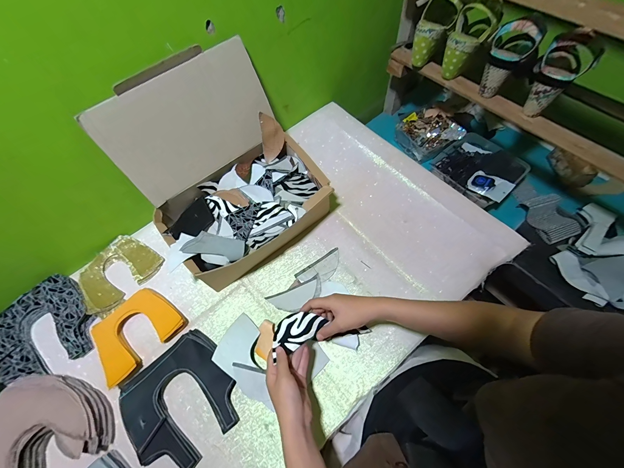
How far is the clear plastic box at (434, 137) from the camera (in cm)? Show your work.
Edges: (402, 149), (450, 116)
Actual size across the line of sight ≈ 18.1 cm
Size in pixels = sqrt((450 - 402)^2 + (149 - 116)^2) = 58 px
Focal length ≈ 270 px
Distance from the camera = focal length * actual size / size in pixels = 270 * 18.1 / 58 = 84.3 cm
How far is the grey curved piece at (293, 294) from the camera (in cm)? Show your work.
Edges: (268, 302), (320, 278)
Actual size across the line of sight ≈ 11.9 cm
Size in pixels = sqrt((320 - 268)^2 + (302 - 278)^2) = 57 px
Distance from the camera = focal length * actual size / size in pixels = 270 * 11.9 / 57 = 56.4 cm
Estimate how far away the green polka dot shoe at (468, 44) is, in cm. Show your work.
Edges: (492, 10), (441, 76)
Actual size across the line of sight ≈ 18.4 cm
Size in pixels = sqrt((492 - 441)^2 + (76 - 10)^2) = 83 px
Distance from the camera = focal length * actual size / size in pixels = 270 * 18.4 / 83 = 59.9 cm
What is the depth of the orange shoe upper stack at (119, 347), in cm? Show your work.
Edges: (106, 381), (186, 318)
Actual size across the line of sight ≈ 20.6 cm
Size in pixels = sqrt((186 - 106)^2 + (381 - 318)^2) = 102 px
Distance from the camera = focal length * actual size / size in pixels = 270 * 20.6 / 102 = 54.5 cm
